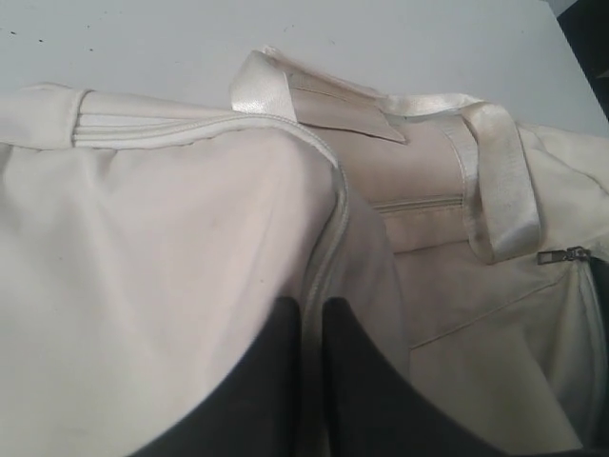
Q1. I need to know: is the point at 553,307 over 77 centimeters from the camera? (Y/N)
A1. N

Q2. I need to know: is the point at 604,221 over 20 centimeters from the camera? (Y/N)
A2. Y

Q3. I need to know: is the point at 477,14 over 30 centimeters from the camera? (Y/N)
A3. Y

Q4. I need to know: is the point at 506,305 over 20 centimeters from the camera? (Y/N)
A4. Y

